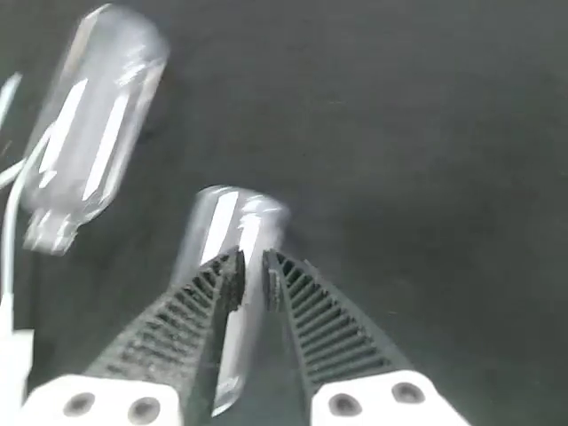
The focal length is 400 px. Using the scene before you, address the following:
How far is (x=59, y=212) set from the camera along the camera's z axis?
18.2 cm

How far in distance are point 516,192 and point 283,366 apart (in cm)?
15.0

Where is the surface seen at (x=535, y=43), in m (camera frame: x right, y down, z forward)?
(0.150, -0.097, 0.235)

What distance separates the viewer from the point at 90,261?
0.655 ft

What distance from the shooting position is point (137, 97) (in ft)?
0.652

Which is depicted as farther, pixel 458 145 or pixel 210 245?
pixel 458 145

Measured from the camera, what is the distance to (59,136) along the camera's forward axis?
186 millimetres

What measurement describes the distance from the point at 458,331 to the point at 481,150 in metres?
0.096

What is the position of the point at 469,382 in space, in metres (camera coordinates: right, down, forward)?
(0.090, 0.082, 0.189)

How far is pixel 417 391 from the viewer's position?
7.9 centimetres

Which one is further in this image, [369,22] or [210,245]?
[369,22]

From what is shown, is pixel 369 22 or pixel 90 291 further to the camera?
pixel 369 22

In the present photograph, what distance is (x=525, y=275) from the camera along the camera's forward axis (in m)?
0.202

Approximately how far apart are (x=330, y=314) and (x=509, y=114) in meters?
0.184

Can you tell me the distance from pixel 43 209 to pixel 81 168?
25 mm

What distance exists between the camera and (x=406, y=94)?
226 millimetres

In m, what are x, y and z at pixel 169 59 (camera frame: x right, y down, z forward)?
(-0.062, -0.084, 0.229)

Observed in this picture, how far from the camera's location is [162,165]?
0.213m

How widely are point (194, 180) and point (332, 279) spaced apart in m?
0.087

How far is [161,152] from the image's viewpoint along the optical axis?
215 millimetres

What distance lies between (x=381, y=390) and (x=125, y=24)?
0.202 m
